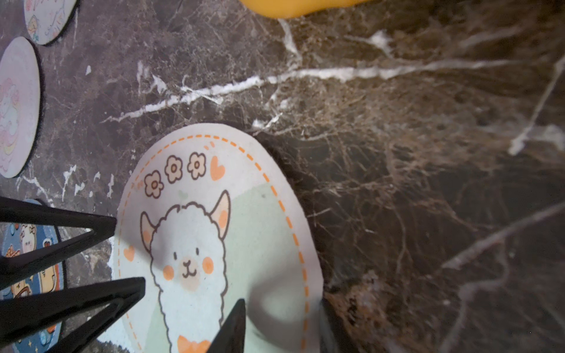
Looking through the camera, the spot at pixel 325,16 is about 10.2 centimetres away.
Looking through the camera, the spot at pixel 466,66 is about 7.9 centimetres away.
Looking through the camera, the spot at pixel 239,50 is about 12.3 centimetres away.
Looking through the camera, the spot at pixel 172,229 is about 13.8 centimetres away.
Looking through the camera, the spot at pixel 341,277 is about 9.6 centimetres away.
